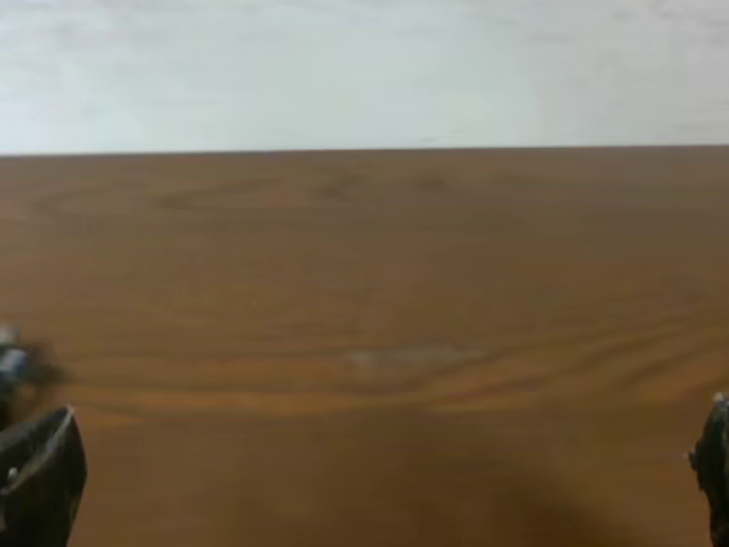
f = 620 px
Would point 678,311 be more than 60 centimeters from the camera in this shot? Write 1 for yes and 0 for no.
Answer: 0
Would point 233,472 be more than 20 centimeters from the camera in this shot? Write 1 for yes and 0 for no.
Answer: 1
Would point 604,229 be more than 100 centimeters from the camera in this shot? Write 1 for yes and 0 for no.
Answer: 0
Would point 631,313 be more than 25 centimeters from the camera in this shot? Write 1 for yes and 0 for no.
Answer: 1
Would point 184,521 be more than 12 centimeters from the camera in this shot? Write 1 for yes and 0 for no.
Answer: 1
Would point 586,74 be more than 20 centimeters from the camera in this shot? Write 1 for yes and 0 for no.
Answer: 1
